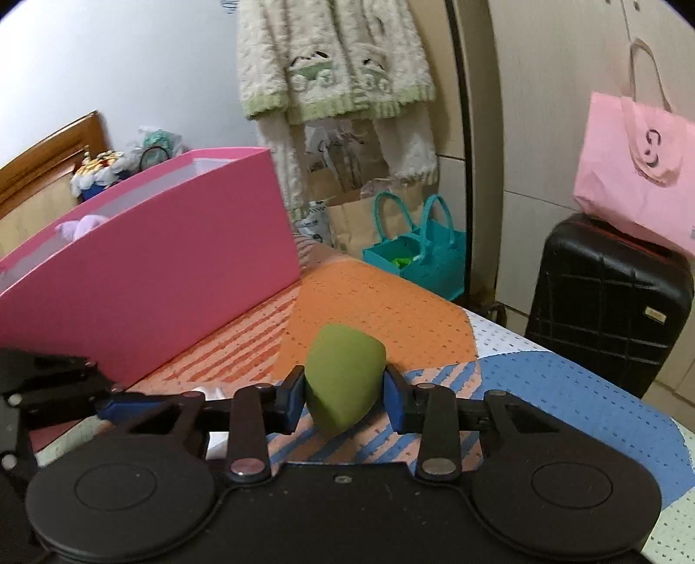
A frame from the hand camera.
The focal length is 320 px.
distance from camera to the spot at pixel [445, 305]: 21 cm
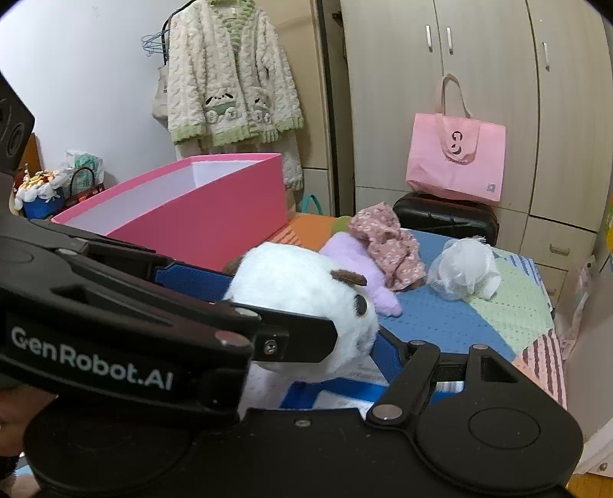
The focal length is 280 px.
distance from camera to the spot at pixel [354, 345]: 11 cm
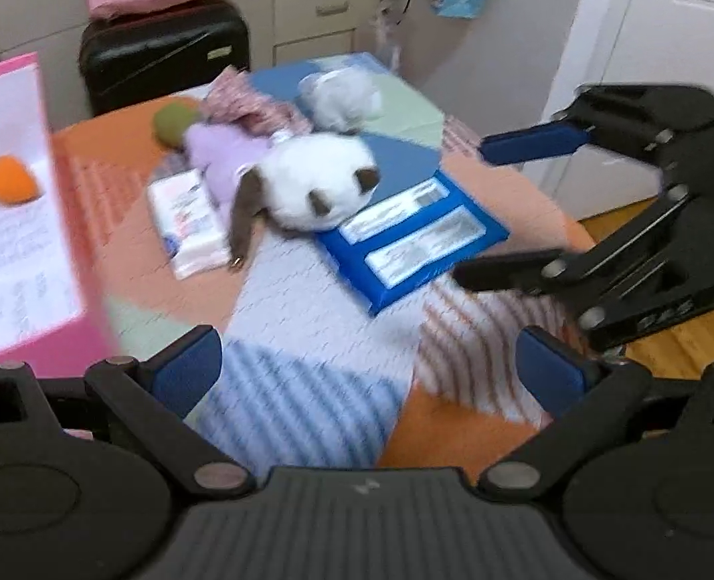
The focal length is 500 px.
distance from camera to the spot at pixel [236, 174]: 36 cm
